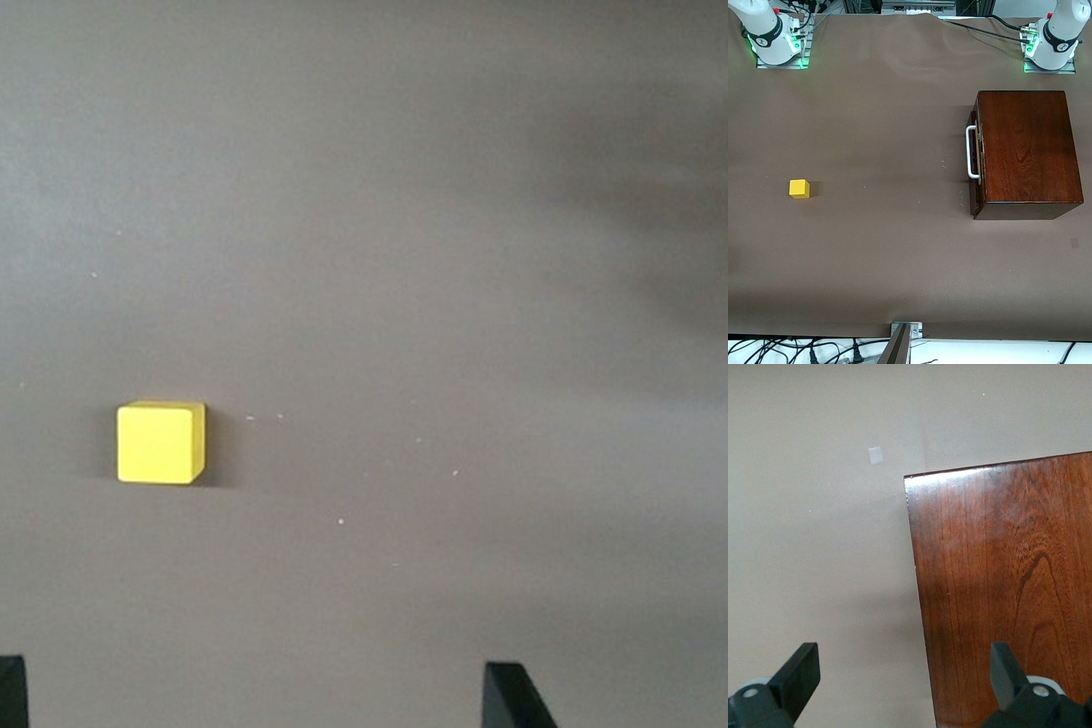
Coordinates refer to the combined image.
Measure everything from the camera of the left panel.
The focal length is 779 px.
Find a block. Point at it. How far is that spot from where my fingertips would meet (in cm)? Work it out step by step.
Where the fingertips would meet: at (263, 680), depth ≈ 16.4 cm
Block: at (159, 440), depth ≈ 50.1 cm
Forward = object depth - fingertip depth = 50.1 - 16.4 = 33.7 cm
Right of the fingertips ≈ -8.9 cm
Down from the fingertips ≈ -3.3 cm
Total distance = √(forward² + right² + down²) = √(33.7² + (-8.9)² + (-3.3)²) = 35.0 cm
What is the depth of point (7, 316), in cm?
55.4
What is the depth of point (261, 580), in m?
0.567
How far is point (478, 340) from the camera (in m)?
0.544
